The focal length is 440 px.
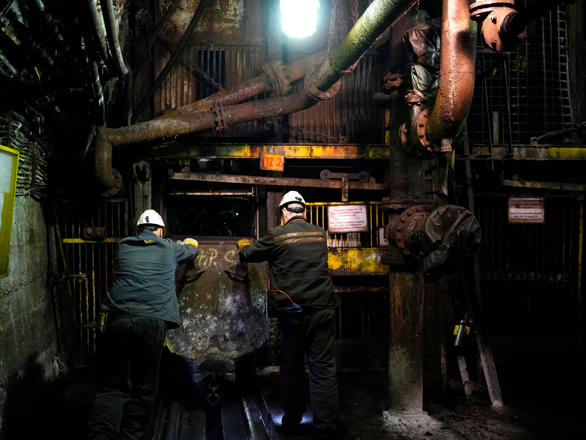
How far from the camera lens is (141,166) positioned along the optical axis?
617 centimetres

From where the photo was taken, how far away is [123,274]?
4421 millimetres

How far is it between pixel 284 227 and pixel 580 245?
208 inches

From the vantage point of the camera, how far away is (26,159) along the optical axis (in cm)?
477

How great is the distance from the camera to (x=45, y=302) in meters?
5.78

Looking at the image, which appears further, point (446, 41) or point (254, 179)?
point (254, 179)

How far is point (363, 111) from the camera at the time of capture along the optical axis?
7023 millimetres

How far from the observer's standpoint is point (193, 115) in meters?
5.55

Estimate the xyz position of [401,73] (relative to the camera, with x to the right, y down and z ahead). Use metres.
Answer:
(1.19, -1.62, 5.00)

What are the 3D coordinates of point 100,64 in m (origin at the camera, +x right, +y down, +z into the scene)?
(-1.98, -1.59, 4.35)

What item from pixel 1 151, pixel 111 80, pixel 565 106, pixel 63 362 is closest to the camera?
pixel 1 151

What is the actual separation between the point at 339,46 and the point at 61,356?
5559 millimetres

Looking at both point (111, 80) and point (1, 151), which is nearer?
point (1, 151)

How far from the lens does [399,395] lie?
16.5 feet

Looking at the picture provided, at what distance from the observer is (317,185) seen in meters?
6.60

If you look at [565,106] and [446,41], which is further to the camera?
[565,106]

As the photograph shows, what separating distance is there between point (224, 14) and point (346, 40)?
11.5 feet

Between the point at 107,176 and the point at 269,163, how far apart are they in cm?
225

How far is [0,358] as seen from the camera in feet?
13.8

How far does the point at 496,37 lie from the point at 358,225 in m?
3.32

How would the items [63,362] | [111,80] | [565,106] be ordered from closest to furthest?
[111,80] < [63,362] < [565,106]

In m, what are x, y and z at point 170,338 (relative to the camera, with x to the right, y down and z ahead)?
(-1.49, 1.43, 5.17)

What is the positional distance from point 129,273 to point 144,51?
3.55 m
